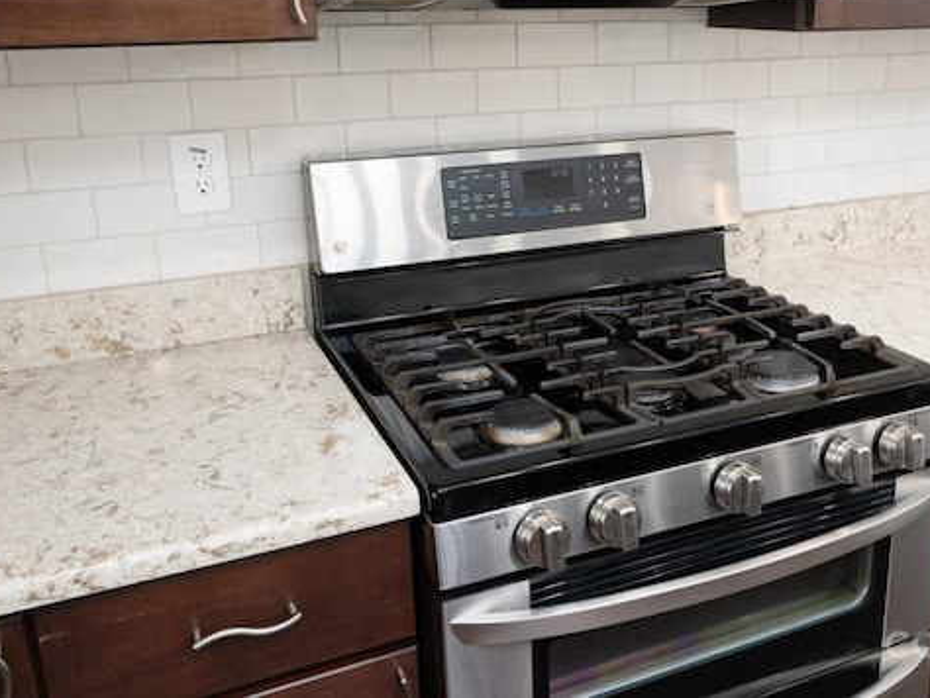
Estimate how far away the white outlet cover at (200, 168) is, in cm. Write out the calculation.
Opposite edges: (195, 133), (205, 213)
Real span ≈ 12.4 cm
Span in pixels = sqrt((205 - 195)^2 + (213 - 133)^2) = 81 px
Focal length ≈ 1010 px
Distance from the camera = focal length * real span / span in pixels = 1010 * 12.4 / 81 = 154.6 cm
